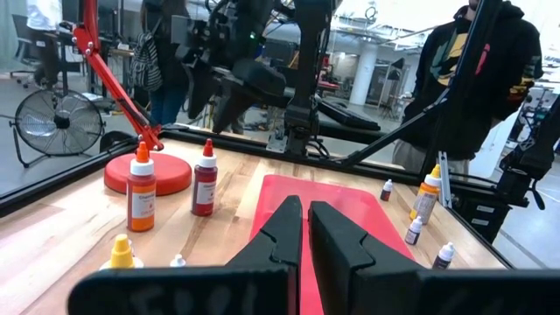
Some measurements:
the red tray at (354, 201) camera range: 20 inches
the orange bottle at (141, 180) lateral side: left
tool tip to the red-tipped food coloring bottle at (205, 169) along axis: 12 inches
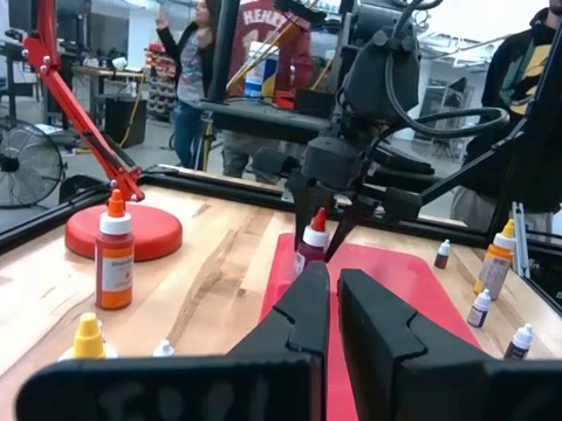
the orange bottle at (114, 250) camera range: 14 inches
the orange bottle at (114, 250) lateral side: left
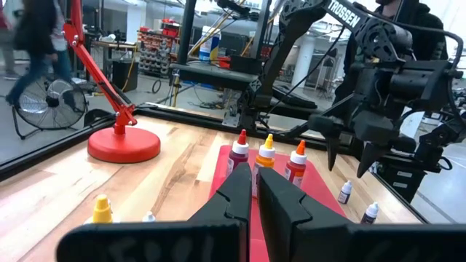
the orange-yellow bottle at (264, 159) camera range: 17 inches
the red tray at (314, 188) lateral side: right
